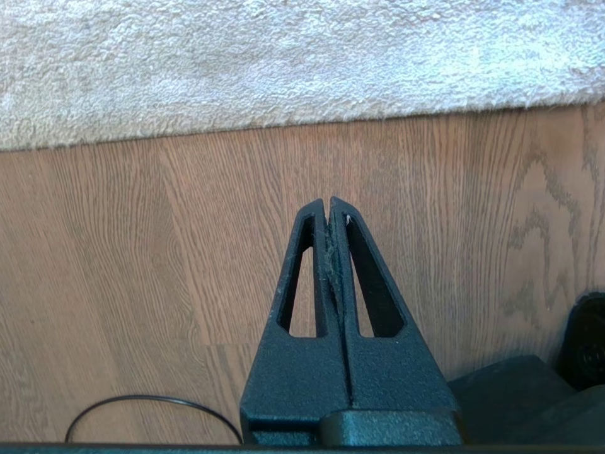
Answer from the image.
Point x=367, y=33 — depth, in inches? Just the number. 15.1
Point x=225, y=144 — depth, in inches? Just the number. 17.3
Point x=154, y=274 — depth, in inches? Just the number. 20.0
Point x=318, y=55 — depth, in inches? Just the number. 15.5
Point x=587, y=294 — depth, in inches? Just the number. 19.4
